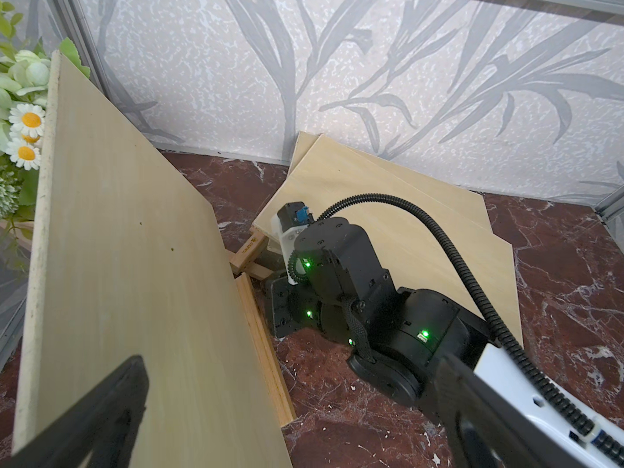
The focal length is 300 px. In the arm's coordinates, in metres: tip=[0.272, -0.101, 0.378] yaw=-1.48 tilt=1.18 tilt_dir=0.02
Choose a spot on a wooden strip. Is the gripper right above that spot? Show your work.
Wooden strip: at (273, 377)
Where the gripper would land: (254, 436)
Offset right in the picture ~ 0.024 m
Offset up in the picture ~ 0.064 m
Picture right, in the arm's axes = (cos(yaw), sin(yaw)) = (cos(-1.48), sin(-1.48)) = (0.091, -0.996)
Picture up, in the arm's axes = (-sin(yaw), cos(yaw)) = (0.996, 0.091)
Move = offset right * picture right + offset up * picture up = 0.024 * (0.091, -0.996) + 0.064 * (0.996, 0.091) = (0.066, -0.018) m
Goal = tip + move = (0.272, -0.101) + (0.066, -0.018) = (0.338, -0.119) m
Length of the move = sqrt(0.066**2 + (-0.018)**2) = 0.068 m
Lined up (within 0.02 m)? 0.068 >= 0.02, so no
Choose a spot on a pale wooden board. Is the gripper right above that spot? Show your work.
Pale wooden board: at (132, 289)
Where the gripper would land: (254, 436)
Offset right in the picture ~ -0.093 m
Offset up in the picture ~ 0.064 m
Picture right, in the arm's axes = (cos(yaw), sin(yaw)) = (cos(-1.48), sin(-1.48)) = (0.091, -0.996)
Picture up, in the arm's axes = (-sin(yaw), cos(yaw)) = (0.996, 0.091)
Move = offset right * picture right + offset up * picture up = -0.093 * (0.091, -0.996) + 0.064 * (0.996, 0.091) = (0.055, 0.098) m
Goal = tip + move = (0.272, -0.101) + (0.055, 0.098) = (0.327, -0.003) m
Length of the move = sqrt(0.055**2 + 0.098**2) = 0.112 m
Lined up (within 0.02 m)? 0.112 >= 0.02, so no
